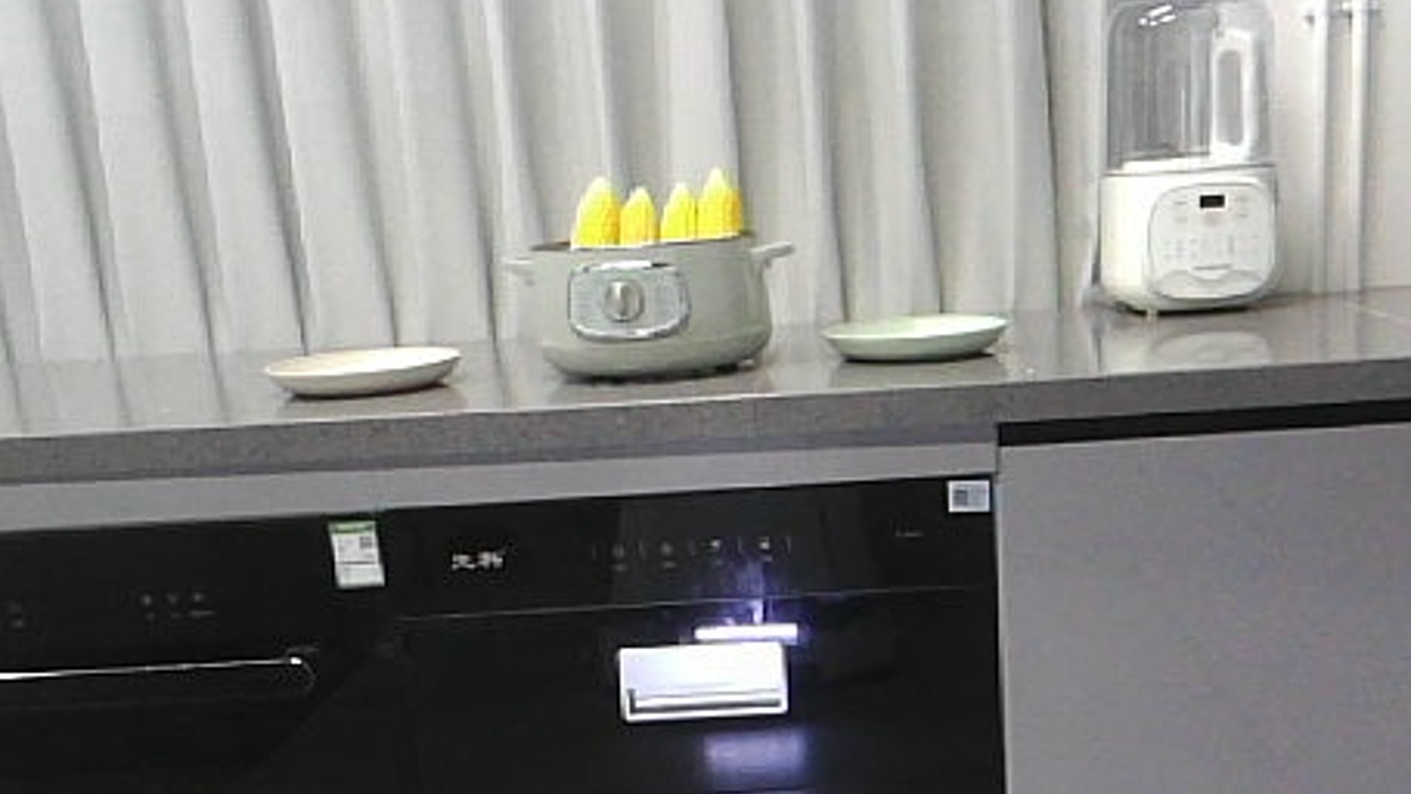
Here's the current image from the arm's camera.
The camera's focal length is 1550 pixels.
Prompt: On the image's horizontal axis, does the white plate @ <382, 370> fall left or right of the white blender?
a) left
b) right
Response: a

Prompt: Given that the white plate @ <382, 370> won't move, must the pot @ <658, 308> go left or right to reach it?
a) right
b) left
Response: b

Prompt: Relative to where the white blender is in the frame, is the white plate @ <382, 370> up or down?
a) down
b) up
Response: a

